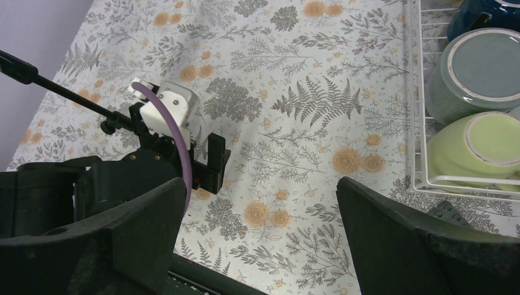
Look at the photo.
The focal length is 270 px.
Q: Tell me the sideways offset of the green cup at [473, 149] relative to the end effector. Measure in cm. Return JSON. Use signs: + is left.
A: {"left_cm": -20.9}
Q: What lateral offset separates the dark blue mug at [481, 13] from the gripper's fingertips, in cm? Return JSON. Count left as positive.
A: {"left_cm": -27.0}
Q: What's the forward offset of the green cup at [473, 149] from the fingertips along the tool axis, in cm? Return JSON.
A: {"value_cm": 8.5}
